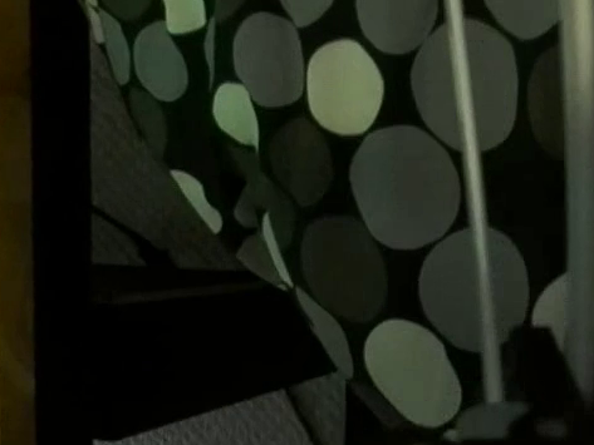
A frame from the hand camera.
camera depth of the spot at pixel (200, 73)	0.51 meters
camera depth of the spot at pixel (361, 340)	0.45 meters
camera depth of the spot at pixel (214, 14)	0.49 meters
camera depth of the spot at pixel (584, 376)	0.14 meters
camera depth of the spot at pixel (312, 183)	0.44 meters
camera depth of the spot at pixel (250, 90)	0.45 meters
